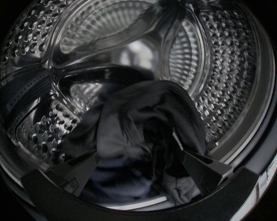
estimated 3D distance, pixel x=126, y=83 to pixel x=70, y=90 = 17 cm
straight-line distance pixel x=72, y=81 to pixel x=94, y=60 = 9 cm
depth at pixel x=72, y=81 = 15 cm
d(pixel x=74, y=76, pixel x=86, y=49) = 8 cm
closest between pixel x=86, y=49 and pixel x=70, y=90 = pixel x=86, y=49
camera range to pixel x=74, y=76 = 15 cm
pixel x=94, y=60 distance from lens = 13 cm
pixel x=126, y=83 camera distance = 17 cm
